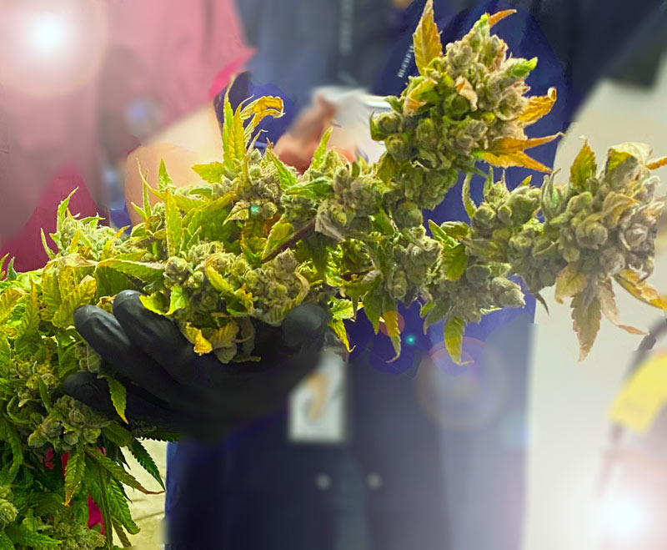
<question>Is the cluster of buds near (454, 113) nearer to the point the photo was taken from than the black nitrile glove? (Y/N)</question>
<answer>Y</answer>
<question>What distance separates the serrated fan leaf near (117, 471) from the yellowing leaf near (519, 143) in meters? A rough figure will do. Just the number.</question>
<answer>0.34</answer>
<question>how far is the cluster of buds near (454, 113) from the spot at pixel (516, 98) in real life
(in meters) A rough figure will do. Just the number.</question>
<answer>0.03</answer>
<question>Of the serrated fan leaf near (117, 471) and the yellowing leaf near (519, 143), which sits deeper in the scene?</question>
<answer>serrated fan leaf</answer>
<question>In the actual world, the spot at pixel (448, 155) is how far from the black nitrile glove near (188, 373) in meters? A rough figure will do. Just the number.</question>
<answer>0.21</answer>
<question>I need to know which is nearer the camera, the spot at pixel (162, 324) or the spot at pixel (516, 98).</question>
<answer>spot at pixel (516, 98)</answer>
